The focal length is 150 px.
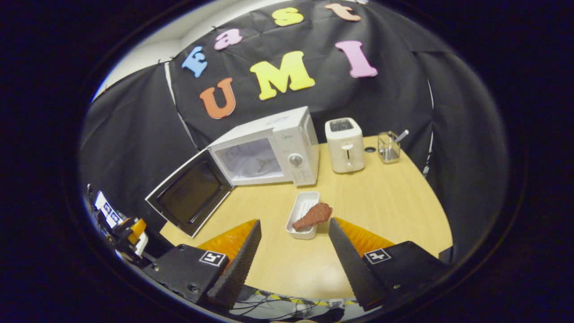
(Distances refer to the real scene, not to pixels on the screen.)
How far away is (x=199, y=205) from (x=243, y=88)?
0.825 metres

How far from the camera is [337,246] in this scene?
0.354 feet

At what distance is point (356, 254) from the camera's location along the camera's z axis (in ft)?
0.234

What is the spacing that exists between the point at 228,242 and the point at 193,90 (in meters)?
1.301

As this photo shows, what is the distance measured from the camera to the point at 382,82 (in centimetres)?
55.8

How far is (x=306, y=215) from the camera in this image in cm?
32.0

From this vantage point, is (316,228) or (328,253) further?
(316,228)

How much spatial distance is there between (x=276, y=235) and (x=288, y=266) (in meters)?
0.114

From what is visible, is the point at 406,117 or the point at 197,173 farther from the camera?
the point at 406,117

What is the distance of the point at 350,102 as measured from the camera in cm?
70.1

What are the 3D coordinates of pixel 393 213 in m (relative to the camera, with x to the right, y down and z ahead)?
(0.279, 0.143, 0.289)

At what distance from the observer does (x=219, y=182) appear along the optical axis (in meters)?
0.568

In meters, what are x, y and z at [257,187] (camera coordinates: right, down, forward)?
(-0.132, 0.106, 0.595)

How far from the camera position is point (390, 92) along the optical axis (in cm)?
57.6

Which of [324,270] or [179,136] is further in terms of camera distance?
[179,136]

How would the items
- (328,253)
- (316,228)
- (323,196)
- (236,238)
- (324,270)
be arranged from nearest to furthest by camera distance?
(236,238), (324,270), (328,253), (316,228), (323,196)

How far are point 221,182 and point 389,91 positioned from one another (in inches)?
41.16

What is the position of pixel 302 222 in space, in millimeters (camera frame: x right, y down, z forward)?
(33, 151, 316)

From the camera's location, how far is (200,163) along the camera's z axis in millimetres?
489

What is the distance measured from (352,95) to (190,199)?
0.963 m

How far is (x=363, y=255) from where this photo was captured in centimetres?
7.0

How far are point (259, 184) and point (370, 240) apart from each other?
0.561m

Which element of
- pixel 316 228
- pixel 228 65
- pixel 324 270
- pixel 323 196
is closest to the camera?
pixel 324 270
